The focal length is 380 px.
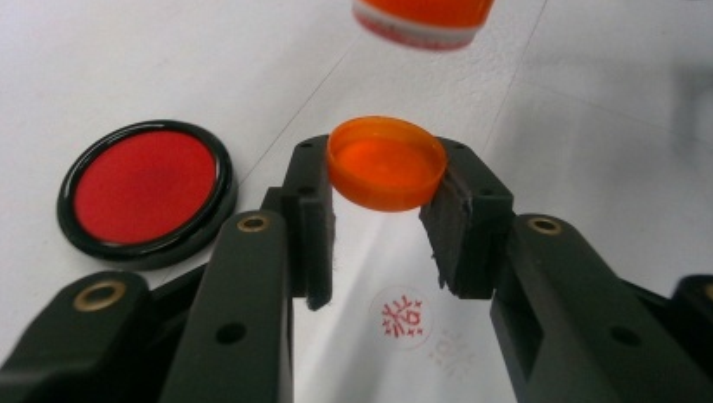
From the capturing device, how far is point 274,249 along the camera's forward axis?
0.062 m

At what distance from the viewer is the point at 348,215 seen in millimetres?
163

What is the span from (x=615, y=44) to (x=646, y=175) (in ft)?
0.342

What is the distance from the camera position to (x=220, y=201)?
0.496ft

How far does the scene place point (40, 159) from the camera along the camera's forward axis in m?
0.173

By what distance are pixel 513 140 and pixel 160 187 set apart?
165mm

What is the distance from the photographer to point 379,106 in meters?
0.198

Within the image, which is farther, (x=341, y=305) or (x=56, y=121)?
(x=56, y=121)

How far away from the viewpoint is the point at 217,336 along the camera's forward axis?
0.046 meters

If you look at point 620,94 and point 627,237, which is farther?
point 620,94

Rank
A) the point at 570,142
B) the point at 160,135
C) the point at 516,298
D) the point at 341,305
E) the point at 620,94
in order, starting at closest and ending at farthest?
the point at 516,298 < the point at 341,305 < the point at 160,135 < the point at 570,142 < the point at 620,94

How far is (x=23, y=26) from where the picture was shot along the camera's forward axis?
0.733 feet

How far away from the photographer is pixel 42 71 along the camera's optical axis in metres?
0.204

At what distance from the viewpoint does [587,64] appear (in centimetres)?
22.3

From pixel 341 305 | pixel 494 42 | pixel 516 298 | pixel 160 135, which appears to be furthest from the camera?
pixel 494 42

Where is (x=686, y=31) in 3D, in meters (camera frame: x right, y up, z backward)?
(0.212, 0.109, -0.244)

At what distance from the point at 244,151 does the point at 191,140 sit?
24mm

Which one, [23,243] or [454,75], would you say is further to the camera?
[454,75]

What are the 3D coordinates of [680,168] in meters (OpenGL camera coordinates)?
(0.158, 0.016, -0.183)

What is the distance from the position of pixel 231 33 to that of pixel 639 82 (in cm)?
24.0

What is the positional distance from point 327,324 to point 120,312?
97 mm

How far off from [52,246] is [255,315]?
5.92 inches

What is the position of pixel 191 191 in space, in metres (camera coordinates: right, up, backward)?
(-0.067, 0.004, -0.152)
